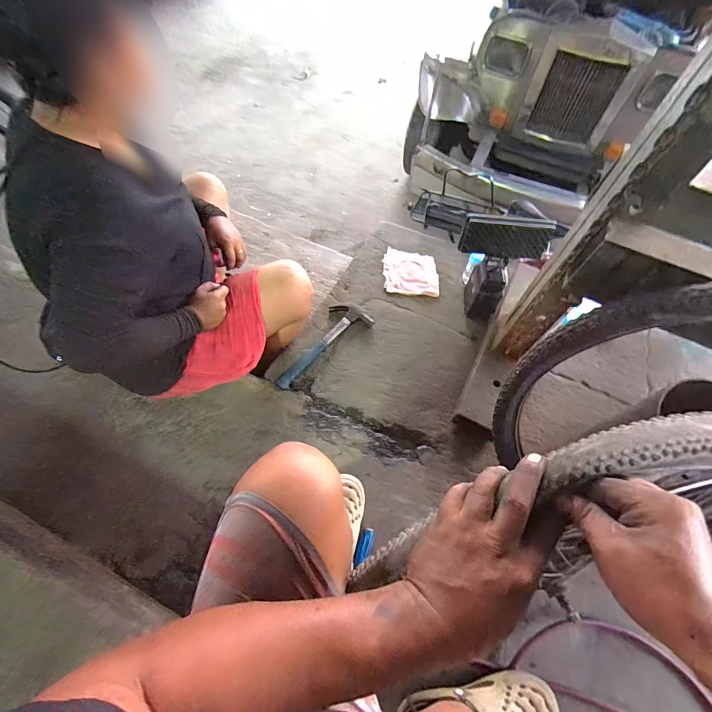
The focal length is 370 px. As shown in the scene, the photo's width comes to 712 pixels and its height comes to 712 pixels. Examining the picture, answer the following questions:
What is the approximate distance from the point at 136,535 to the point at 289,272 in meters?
0.68

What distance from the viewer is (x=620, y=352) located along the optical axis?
1.08 metres

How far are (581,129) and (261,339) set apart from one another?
2.10 metres

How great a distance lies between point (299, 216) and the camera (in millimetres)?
2477

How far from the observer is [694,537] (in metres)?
0.26

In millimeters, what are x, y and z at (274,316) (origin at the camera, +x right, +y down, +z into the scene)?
(-196, -95, 885)

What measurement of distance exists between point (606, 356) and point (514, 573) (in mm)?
1008

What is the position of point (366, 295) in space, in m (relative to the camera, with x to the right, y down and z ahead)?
(0.032, -0.186, 1.141)

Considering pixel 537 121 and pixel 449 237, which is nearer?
pixel 449 237

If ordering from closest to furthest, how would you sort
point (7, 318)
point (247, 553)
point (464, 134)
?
point (247, 553) → point (7, 318) → point (464, 134)

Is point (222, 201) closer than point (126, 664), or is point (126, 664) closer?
point (126, 664)

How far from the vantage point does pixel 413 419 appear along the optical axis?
38.54 inches

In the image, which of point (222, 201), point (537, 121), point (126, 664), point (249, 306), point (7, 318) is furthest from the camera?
point (537, 121)

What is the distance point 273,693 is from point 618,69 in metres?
2.50

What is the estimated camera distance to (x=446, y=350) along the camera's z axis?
3.586 ft

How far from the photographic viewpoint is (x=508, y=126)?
209.0cm

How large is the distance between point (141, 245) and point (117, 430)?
0.54 m

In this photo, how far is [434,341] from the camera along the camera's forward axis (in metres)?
1.10

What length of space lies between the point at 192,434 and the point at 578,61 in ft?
7.70

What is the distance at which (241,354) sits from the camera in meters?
0.87

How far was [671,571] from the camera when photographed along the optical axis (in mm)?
253

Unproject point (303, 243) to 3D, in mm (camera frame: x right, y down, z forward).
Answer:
(-293, -631, 2061)

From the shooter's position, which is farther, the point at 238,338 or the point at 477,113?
the point at 477,113
